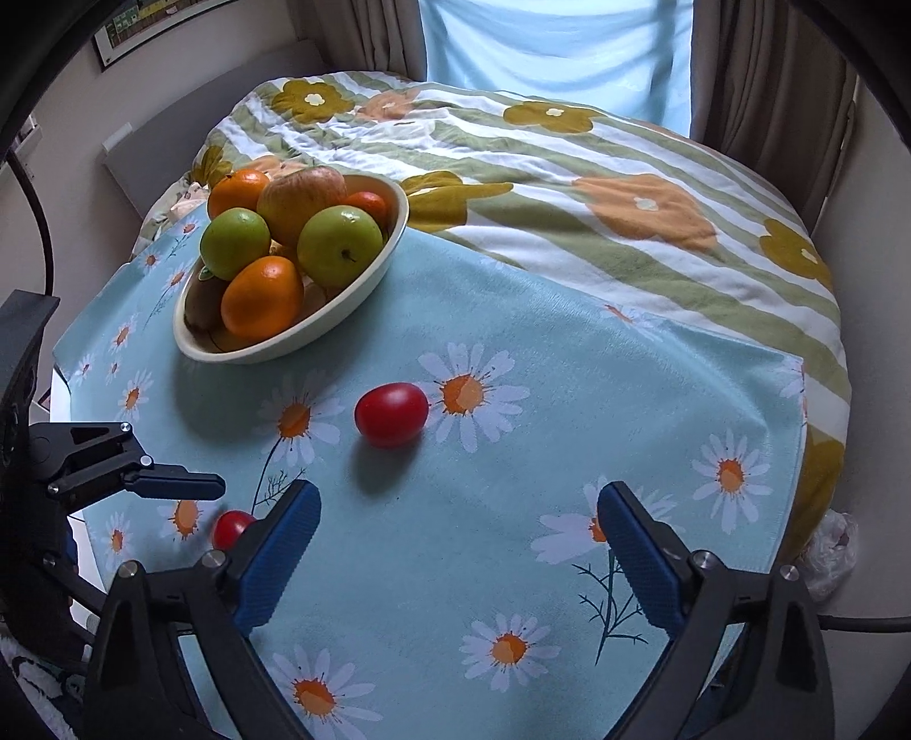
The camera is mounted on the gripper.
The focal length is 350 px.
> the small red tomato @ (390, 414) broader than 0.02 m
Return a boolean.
True
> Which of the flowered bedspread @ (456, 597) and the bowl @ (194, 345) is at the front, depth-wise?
flowered bedspread
